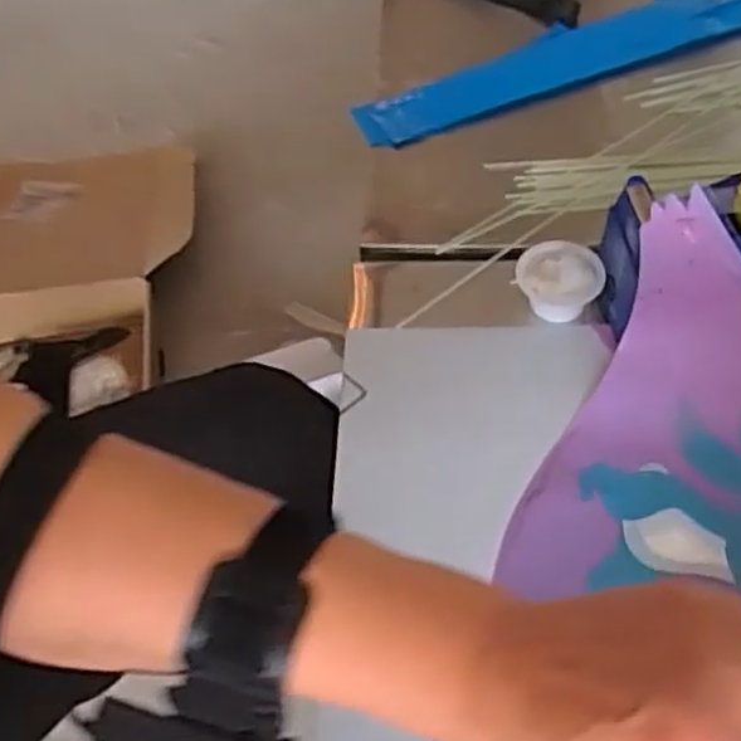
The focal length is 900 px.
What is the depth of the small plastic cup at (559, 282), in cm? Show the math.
Edge pixels: (514, 281), (605, 281)
True span ≈ 5.8 cm
Span in the image = 605 − 514 = 91 px
Distance from the camera = focal length × true span ÷ span in the image = 900 × 5.8 ÷ 91 = 57.4 cm
